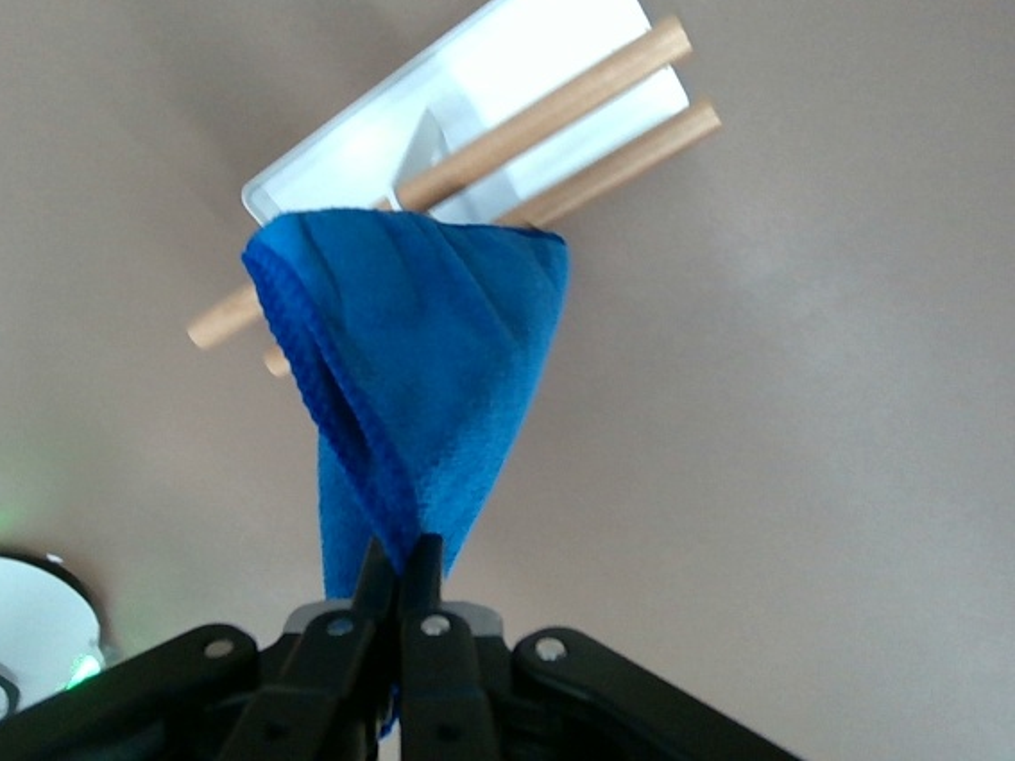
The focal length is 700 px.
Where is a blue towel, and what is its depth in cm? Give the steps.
Location: (412, 321)
Edge pixels: (394, 213), (472, 524)
Apparent size = √((472 − 394)² + (524 − 213)²) = 321 px
Real size ≈ 8.4 cm
Distance from the camera = focal length × real size / apparent size = 700 × 8.4 / 321 = 18.3 cm
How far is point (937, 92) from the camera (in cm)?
36.8
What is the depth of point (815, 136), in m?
0.383
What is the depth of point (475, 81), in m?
0.375
